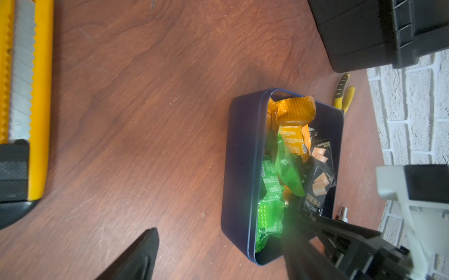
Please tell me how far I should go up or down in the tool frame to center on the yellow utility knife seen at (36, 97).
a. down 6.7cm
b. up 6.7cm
b
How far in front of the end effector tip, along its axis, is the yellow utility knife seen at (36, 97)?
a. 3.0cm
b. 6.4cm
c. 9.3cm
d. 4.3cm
d
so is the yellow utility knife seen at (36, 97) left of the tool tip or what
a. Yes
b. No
a
